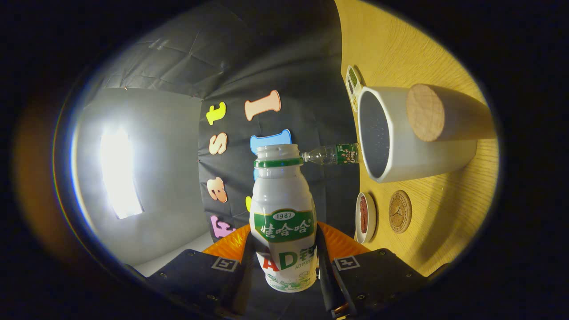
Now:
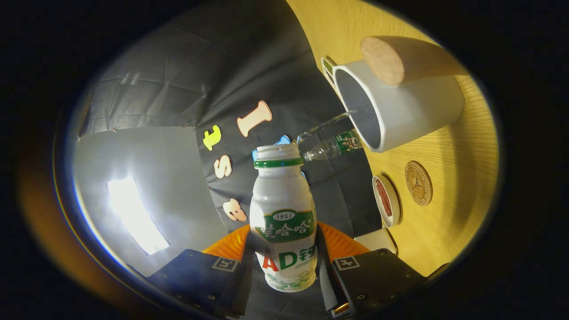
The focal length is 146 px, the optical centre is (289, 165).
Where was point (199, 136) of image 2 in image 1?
[203, 109]
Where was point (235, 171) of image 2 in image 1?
[229, 151]
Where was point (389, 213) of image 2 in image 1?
[364, 230]
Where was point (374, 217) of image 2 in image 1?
[348, 230]
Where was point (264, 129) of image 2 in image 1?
[269, 118]
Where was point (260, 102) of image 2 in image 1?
[273, 91]
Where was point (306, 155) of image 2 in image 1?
[304, 156]
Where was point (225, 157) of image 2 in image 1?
[223, 135]
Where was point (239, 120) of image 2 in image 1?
[247, 103]
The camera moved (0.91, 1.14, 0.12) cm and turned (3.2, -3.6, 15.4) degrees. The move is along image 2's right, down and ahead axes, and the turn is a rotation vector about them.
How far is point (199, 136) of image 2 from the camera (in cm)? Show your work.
Same point in image 1: (203, 109)
Lens distortion: too large to triangulate
Depth by eye ≈ 128.1 cm
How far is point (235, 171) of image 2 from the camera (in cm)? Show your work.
Same point in image 1: (229, 151)
Lens distortion: small
With the camera's turn undone = (229, 151) rotated by (-3.2, 3.6, -15.4) degrees = (239, 174)
Shift in x = 239 - 235 = 4 px, too small to triangulate
Depth by eye ≈ 104.5 cm
